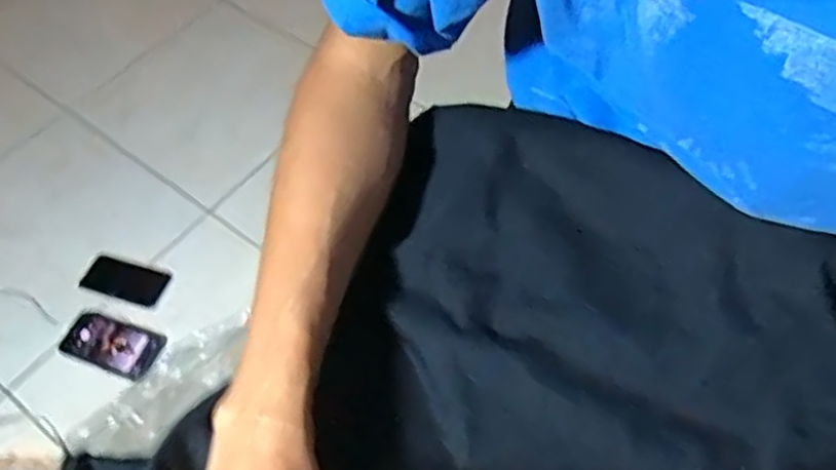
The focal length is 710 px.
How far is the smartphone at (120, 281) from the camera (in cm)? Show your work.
Edges: (88, 270), (163, 292)
Physical size across the line of sight ~ 12.4 cm
Size in the image = sqrt((163 - 88)**2 + (292 - 270)**2) = 78 px
Depth = focal length * physical size / size in the image = 710 * 12.4 / 78 = 112.9 cm
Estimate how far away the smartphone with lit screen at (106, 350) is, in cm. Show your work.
Edges: (69, 328), (154, 361)
Physical size across the line of sight ~ 13.4 cm
Size in the image = sqrt((154 - 69)**2 + (361 - 328)**2) = 91 px
Depth = focal length * physical size / size in the image = 710 * 13.4 / 91 = 104.5 cm
